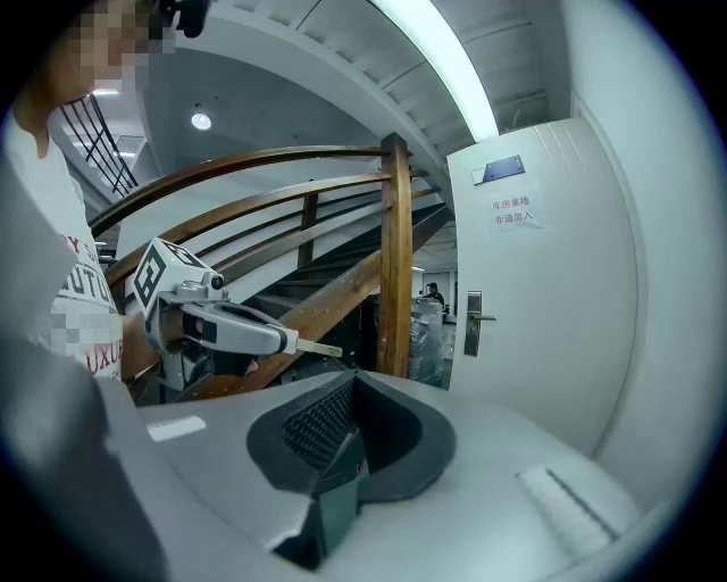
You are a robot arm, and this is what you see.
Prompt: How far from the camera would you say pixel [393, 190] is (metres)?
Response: about 1.040 metres

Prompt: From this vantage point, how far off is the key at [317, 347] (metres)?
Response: about 0.159 metres

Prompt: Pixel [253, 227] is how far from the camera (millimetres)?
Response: about 1871 millimetres

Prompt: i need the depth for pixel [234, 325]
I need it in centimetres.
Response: about 12.6 centimetres

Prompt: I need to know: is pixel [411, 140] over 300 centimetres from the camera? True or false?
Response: false

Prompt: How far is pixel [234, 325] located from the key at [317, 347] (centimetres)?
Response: about 7.8 centimetres

